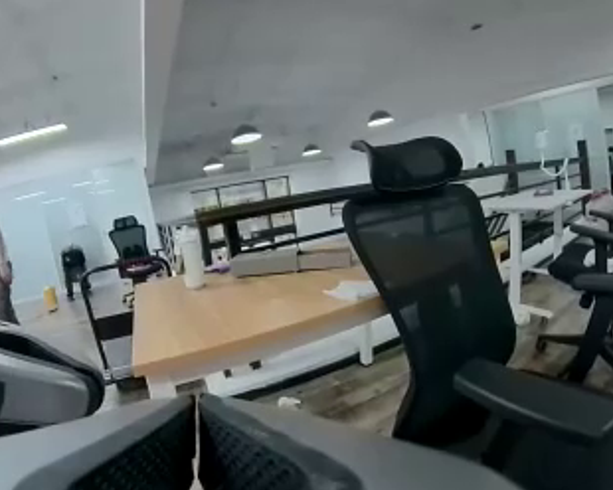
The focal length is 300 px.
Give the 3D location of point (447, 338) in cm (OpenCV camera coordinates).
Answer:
(34.5, 21.6, 72.0)

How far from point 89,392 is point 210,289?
84.6 centimetres

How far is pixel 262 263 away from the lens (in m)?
1.043

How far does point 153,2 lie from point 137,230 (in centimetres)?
307.8

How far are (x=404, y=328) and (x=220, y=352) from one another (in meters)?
0.405

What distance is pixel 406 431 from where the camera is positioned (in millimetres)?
690

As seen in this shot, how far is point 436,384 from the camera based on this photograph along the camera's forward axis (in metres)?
0.681

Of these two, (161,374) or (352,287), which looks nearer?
(161,374)

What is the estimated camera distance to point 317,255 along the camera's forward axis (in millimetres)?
1032

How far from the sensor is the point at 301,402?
1.458 meters

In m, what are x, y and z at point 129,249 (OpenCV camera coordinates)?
(-2.304, 0.063, 3.466)

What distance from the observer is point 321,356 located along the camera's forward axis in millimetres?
1731

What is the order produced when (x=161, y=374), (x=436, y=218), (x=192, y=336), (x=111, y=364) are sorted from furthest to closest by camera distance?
(x=111, y=364) > (x=436, y=218) > (x=192, y=336) > (x=161, y=374)

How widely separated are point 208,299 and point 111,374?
1.141m

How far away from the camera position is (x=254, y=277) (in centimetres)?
103.6

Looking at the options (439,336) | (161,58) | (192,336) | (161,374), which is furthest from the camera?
(161,58)

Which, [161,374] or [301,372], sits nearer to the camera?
[161,374]

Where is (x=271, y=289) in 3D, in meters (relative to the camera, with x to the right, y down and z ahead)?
(-0.096, 0.129, 0.867)

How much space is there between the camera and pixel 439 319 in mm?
726

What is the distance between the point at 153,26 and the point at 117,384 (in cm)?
222.3

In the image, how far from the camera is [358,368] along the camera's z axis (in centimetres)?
173.2

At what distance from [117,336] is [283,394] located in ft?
3.178

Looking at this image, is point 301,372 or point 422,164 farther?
point 301,372
